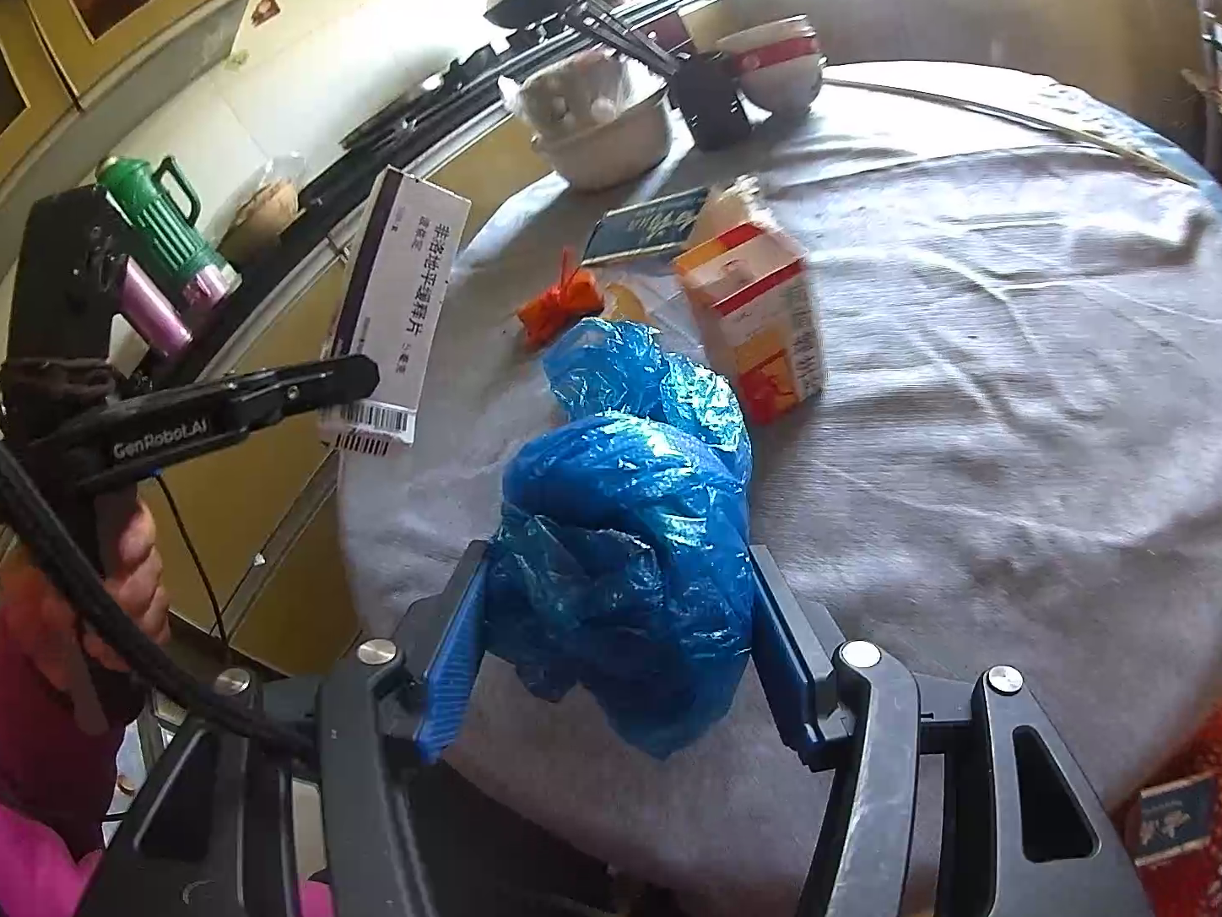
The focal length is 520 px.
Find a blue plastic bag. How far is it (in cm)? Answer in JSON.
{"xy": [619, 583], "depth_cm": 8.9}
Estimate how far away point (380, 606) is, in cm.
28.4
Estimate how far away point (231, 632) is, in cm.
54.9
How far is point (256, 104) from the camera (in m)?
0.82
